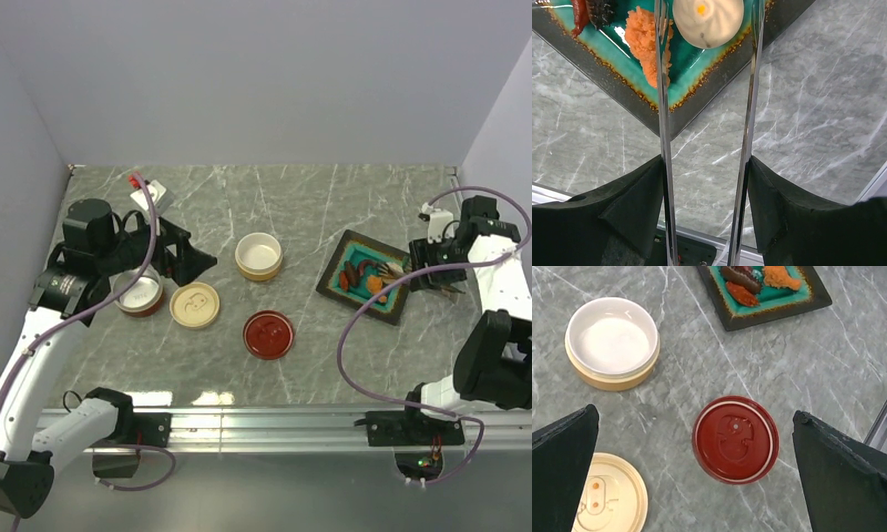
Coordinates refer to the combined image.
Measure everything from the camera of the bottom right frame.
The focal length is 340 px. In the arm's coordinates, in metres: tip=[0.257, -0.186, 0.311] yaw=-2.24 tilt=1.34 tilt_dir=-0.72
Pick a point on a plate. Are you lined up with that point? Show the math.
Plate: pixel (709, 274)
Going straight down, the gripper lands at: (648, 494)
Error right in the image ≈ 0.066 m
Error up in the image ≈ 0.333 m
Image right, in the arm's axes = (cos(yaw), sin(yaw)) = (cos(-2.24), sin(-2.24)) = (-0.620, -0.784)
Image up, in the arm's axes = (-sin(yaw), cos(yaw)) = (0.784, -0.620)
Move = error right · image right + error up · image up = 0.066 · (-0.620, -0.784) + 0.333 · (0.784, -0.620) = (0.220, -0.258) m
Target = tip + move = (0.257, -0.186) + (0.220, -0.258) = (0.477, -0.444) m
Distance to move = √(0.220² + (-0.258)²) = 0.339 m
Lined up (within 0.02 m)? 0.339 ≥ 0.02, so no
